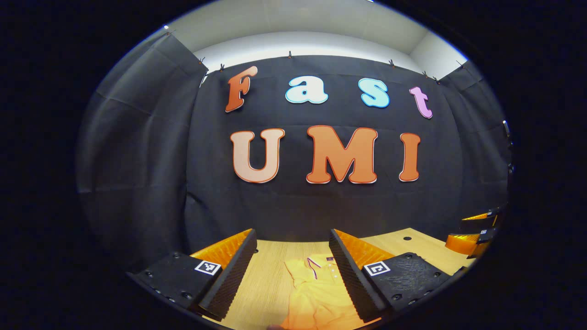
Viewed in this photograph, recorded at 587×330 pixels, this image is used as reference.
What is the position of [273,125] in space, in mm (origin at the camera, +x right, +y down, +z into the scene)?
(-113, -266, 784)

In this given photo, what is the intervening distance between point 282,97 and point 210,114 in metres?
0.515

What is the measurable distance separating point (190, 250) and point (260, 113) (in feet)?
3.557

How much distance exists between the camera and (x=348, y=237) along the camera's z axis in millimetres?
114

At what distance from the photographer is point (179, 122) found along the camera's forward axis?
728mm

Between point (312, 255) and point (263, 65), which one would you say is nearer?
point (312, 255)

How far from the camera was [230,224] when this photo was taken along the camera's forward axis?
0.803m

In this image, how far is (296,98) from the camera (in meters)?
0.772

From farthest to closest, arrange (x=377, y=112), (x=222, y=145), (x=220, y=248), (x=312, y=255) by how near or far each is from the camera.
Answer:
(x=222, y=145), (x=377, y=112), (x=312, y=255), (x=220, y=248)

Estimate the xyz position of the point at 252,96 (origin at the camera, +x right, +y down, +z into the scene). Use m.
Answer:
(-0.257, -0.511, 0.808)

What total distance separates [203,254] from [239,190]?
0.778 meters

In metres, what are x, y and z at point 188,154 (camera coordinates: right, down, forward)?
(-0.736, -0.108, 0.840)

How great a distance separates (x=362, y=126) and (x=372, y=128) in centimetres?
6.0

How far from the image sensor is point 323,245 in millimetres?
676

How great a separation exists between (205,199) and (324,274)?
834mm

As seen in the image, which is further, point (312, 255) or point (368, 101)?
point (368, 101)

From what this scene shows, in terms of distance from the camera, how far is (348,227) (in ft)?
2.389

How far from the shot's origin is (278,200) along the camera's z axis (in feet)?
2.546

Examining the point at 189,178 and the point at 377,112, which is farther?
the point at 189,178

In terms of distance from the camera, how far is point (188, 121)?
807 mm

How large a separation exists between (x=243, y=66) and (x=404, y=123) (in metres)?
1.245

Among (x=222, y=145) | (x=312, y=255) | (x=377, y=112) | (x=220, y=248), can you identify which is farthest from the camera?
(x=222, y=145)

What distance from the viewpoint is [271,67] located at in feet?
2.629
